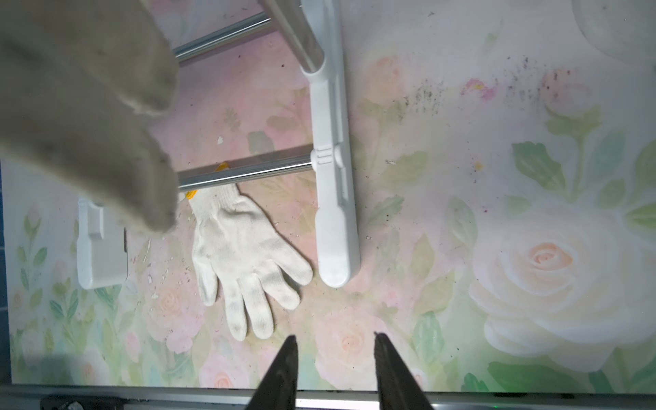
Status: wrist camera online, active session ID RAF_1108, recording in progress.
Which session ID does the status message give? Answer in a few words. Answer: Session ID RAF_1108
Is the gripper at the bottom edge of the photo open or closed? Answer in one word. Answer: Open
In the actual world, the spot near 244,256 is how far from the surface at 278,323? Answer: Somewhere around 8.5 cm.
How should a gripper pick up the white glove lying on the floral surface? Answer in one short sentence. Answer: Pinch a fold of the soft fabric gently and lift it clear of the metal bar.
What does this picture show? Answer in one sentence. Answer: A dark two-fingered gripper is above a floral-patterned surface with a white knitted glove lying beside a white plastic and metal-tube rack, while a blurry pale object hangs close to the camera.
